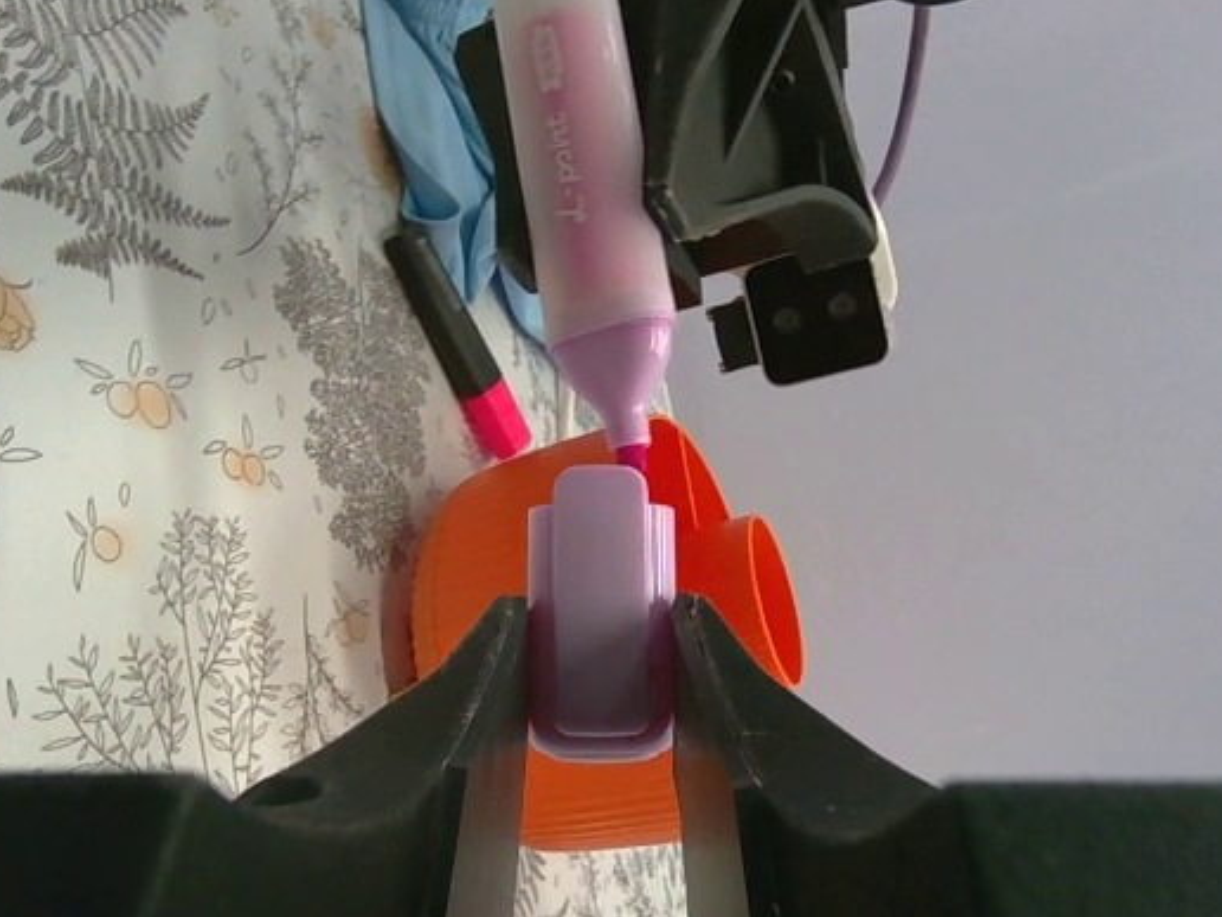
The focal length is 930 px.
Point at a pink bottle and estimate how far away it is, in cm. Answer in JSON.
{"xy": [571, 95], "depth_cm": 16.3}
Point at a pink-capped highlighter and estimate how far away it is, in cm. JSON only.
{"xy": [597, 546], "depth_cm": 14.1}
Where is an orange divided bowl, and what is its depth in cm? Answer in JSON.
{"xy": [581, 806], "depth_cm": 28.7}
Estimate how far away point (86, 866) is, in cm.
3.2
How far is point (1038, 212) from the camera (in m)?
0.662
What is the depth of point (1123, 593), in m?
0.618
